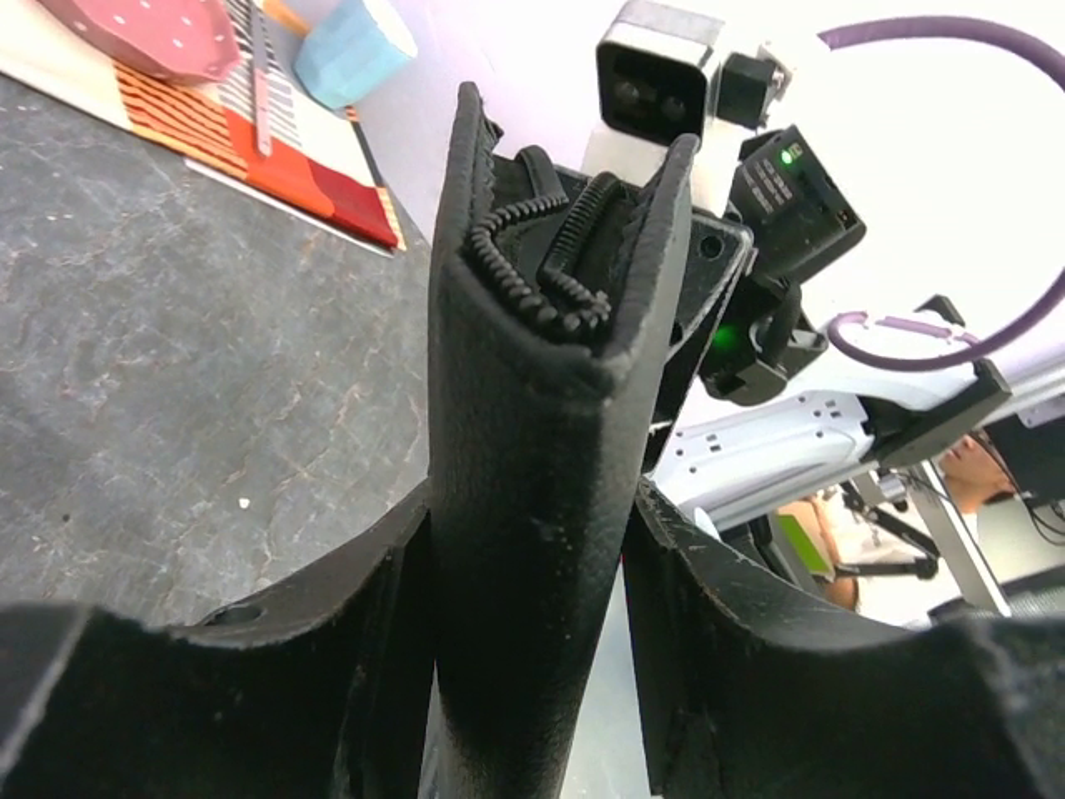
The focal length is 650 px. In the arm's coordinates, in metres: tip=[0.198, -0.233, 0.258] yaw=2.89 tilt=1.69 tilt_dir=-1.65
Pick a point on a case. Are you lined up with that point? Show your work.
Case: pixel (533, 383)
Going straight down, the gripper lands at: (1, 769)
Gap right in the picture ≈ -0.050 m (as if seen from straight overhead; perspective puts the point's pixel right of the landing spot)
Gap up in the picture ≈ -0.049 m (as if seen from straight overhead; perspective puts the point's pixel above the landing spot)
Picture right, in the arm's axes = (cos(yaw), sin(yaw)) = (cos(2.89), sin(2.89)) = (-0.969, 0.249)
Picture up, in the arm's axes = (-sin(yaw), cos(yaw)) = (-0.249, -0.969)
Move = gap right × picture right + gap up × picture up = -0.050 × (-0.969, 0.249) + (-0.049) × (-0.249, -0.969) = (0.061, 0.035) m
New position = tip + move = (0.198, -0.233) + (0.061, 0.035) = (0.259, -0.198) m
Distance to move = √(0.061² + 0.035²) = 0.070 m
Lined up (within 0.02 m)? 0.070 ≥ 0.02, so no
